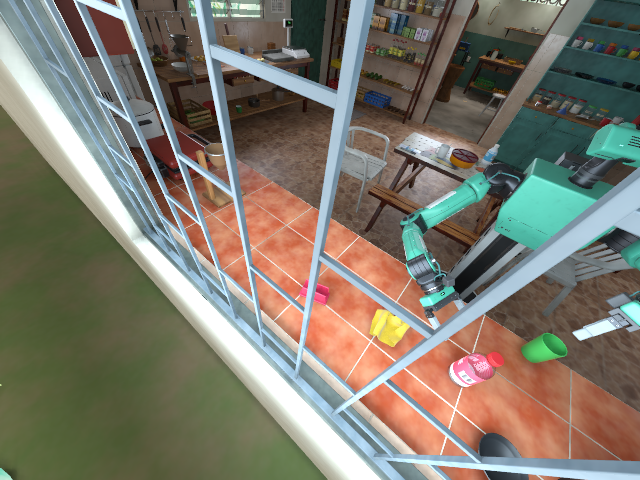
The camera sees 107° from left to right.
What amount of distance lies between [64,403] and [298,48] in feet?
15.596

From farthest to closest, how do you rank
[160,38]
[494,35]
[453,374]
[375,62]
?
[494,35], [375,62], [160,38], [453,374]

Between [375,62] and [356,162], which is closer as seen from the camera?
[356,162]

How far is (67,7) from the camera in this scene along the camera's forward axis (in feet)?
1.891

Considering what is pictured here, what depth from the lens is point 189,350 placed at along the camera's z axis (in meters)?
1.565

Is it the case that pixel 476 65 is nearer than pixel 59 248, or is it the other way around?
pixel 59 248

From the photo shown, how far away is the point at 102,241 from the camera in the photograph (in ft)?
6.726

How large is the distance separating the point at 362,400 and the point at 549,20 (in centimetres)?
903.3

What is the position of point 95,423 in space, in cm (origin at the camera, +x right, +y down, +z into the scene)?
(-121.8, 99.5, 127.7)

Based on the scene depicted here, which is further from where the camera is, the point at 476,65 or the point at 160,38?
the point at 476,65

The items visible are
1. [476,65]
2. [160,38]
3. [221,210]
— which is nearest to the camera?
[221,210]

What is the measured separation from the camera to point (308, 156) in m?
3.357

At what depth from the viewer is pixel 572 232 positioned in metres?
0.096

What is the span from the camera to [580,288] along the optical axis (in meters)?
2.292

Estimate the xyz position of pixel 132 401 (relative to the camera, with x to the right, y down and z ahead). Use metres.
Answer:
(-1.081, 0.931, 1.356)

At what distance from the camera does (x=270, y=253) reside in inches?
40.00

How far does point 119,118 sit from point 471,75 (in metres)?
8.834

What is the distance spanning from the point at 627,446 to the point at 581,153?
13.478ft

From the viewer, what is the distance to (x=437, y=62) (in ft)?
13.293

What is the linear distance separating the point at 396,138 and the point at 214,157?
12.580 ft

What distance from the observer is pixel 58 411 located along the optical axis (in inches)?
50.85

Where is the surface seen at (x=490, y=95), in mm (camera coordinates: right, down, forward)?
(4934, -4182, 6812)

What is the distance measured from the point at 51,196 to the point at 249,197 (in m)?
2.535
